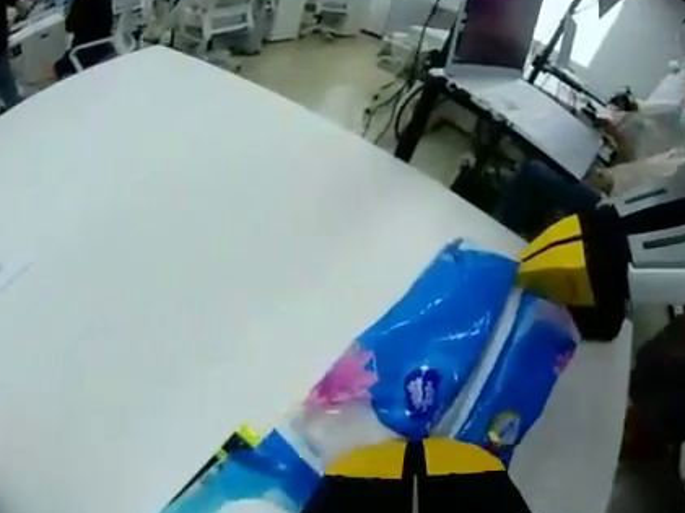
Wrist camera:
Which is at a greater distance from the camera, the surface at (342, 31) or the surface at (322, 87)?
The surface at (342, 31)
I need to know which of the surface at (246, 77) and the surface at (552, 163) is farther from the camera.
The surface at (246, 77)
Camera distance of the surface at (378, 44), in feet?
12.9 feet
